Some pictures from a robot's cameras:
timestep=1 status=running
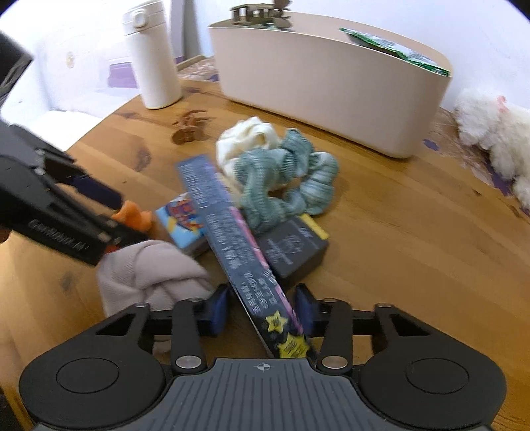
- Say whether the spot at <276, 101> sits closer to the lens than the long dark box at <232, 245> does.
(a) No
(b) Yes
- (a)
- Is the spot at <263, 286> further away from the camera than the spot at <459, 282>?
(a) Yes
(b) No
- (b)
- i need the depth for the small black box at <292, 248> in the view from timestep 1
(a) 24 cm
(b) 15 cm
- (b)
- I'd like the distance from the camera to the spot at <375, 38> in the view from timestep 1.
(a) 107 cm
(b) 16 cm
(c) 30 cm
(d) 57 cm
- (b)
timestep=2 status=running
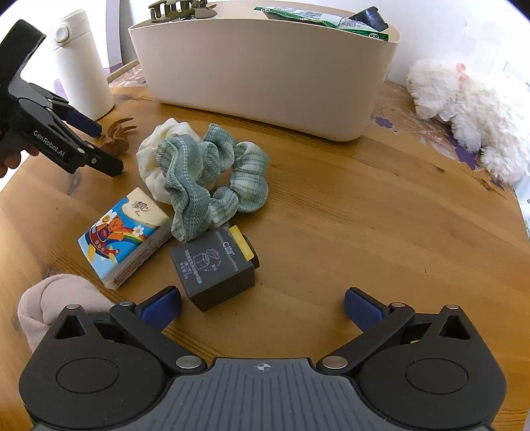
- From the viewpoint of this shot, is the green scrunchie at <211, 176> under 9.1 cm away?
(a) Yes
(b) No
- (b)
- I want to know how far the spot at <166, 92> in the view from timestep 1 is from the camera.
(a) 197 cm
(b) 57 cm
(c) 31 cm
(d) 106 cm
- (c)
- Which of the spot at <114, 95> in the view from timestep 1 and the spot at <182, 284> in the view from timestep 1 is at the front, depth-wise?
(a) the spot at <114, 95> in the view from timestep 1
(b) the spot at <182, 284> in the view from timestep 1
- (b)
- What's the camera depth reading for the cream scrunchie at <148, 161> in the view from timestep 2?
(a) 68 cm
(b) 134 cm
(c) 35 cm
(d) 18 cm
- (d)
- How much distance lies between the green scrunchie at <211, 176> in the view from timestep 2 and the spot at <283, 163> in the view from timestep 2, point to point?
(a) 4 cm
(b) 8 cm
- (b)
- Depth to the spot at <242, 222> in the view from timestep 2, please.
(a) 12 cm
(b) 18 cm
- (b)
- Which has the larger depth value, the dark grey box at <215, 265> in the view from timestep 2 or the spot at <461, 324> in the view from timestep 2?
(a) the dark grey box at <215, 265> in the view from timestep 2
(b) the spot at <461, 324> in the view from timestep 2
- (a)
